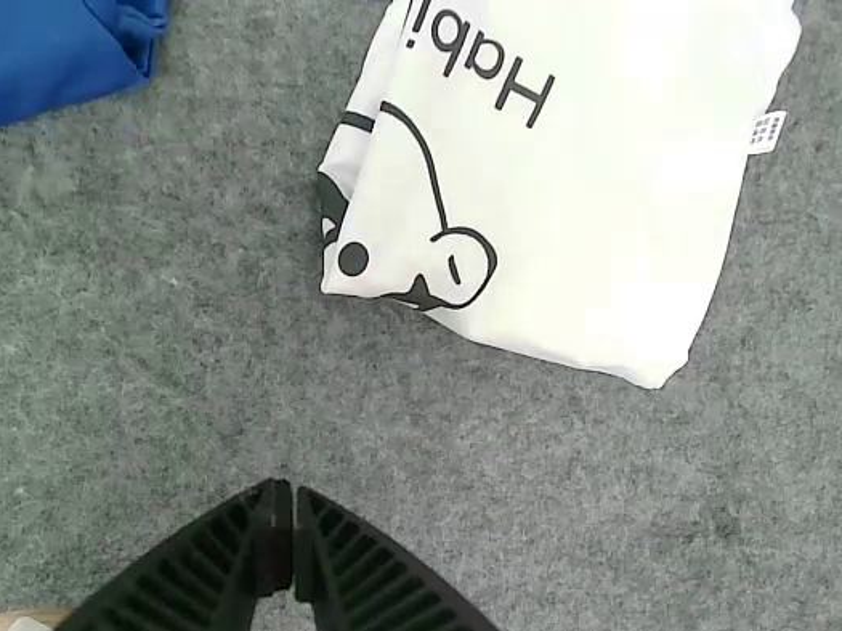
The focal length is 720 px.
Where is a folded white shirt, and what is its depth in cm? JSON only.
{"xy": [570, 177], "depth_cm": 24.5}
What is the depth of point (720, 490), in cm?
30.9
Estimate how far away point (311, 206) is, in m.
0.254
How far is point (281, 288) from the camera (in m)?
0.255
